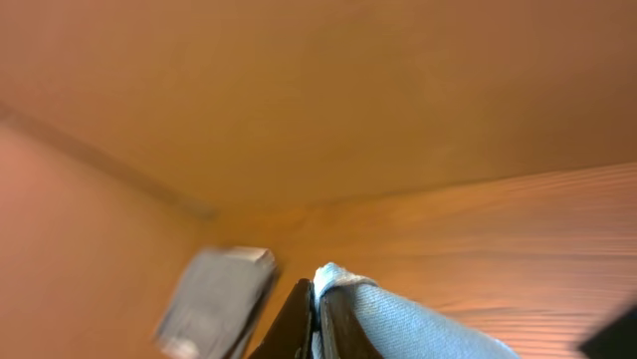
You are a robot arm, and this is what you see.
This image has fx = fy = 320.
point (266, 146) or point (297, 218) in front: Point (266, 146)
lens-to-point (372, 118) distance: 22.4 inches
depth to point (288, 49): 18.9 inches
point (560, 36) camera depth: 15.5 inches
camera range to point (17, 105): 29.3 inches
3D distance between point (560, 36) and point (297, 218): 28.1 inches
